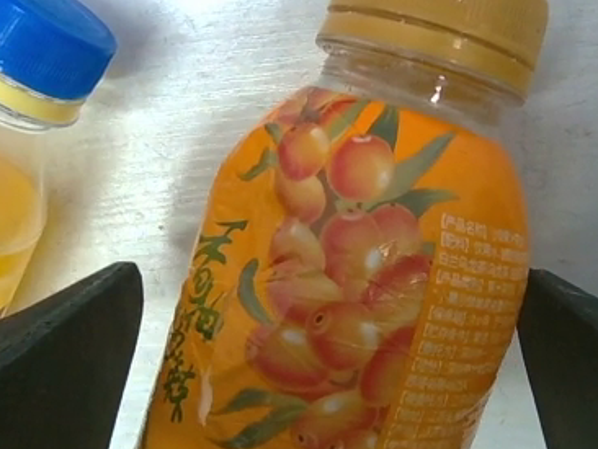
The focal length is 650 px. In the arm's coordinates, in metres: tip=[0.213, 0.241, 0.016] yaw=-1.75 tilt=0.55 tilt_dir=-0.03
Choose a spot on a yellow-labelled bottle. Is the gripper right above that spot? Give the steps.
Yellow-labelled bottle: at (342, 328)
Where the gripper would land: (328, 281)
Error right in the image ≈ 0.007 m
Error up in the image ≈ 0.014 m (measured parallel to the ground, though from here the point appears below the landing spot)
Image right, in the arm's axes = (cos(yaw), sin(yaw)) = (cos(-1.75), sin(-1.75)) = (-0.178, -0.984)
Image up, in the arm's axes = (-sin(yaw), cos(yaw)) = (0.984, -0.178)
Move = error right × image right + error up × image up = 0.007 × (-0.178, -0.984) + 0.014 × (0.984, -0.178) = (0.013, -0.009) m
New position = tip + move = (0.213, 0.241) + (0.013, -0.009) = (0.226, 0.232) m
Length of the move = √(0.013² + (-0.009)²) = 0.016 m
Lined up (within 0.02 m)? 0.016 < 0.02, so yes
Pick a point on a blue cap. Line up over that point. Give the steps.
Blue cap: at (8, 15)
Where the gripper would land: (328, 281)
Error right in the image ≈ -0.054 m
Error up in the image ≈ 0.060 m
Image right, in the arm's axes = (cos(yaw), sin(yaw)) = (cos(-1.75), sin(-1.75)) = (-0.178, -0.984)
Image up, in the arm's axes = (-sin(yaw), cos(yaw)) = (0.984, -0.178)
Move = error right × image right + error up × image up = -0.054 × (-0.178, -0.984) + 0.060 × (0.984, -0.178) = (0.069, 0.042) m
New position = tip + move = (0.213, 0.241) + (0.069, 0.042) = (0.282, 0.283) m
Length of the move = √(0.069² + 0.042²) = 0.081 m
Lined up before moving (within 0.02 m)? 0.081 ≥ 0.02, so no
